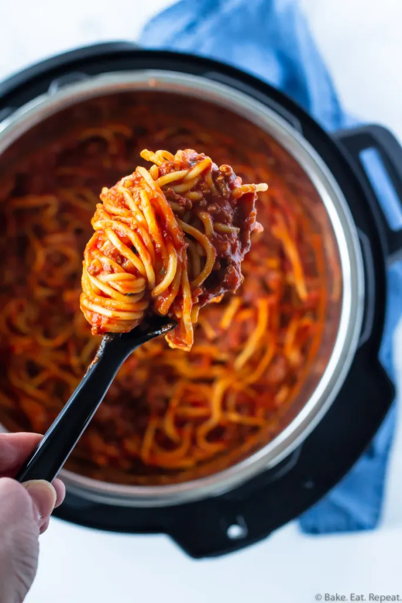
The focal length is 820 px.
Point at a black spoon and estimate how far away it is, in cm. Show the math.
Position in the image: (86, 401)
Edges: (26, 480), (156, 318)
Apparent span = √((156 - 26)² + (480 - 318)²) = 208 px
Real span ≈ 9.5 cm
Depth = focal length × real span / apparent span = 820 × 9.5 / 208 = 37.5 cm
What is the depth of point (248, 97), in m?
0.50
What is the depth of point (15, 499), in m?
0.35
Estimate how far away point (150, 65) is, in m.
0.49
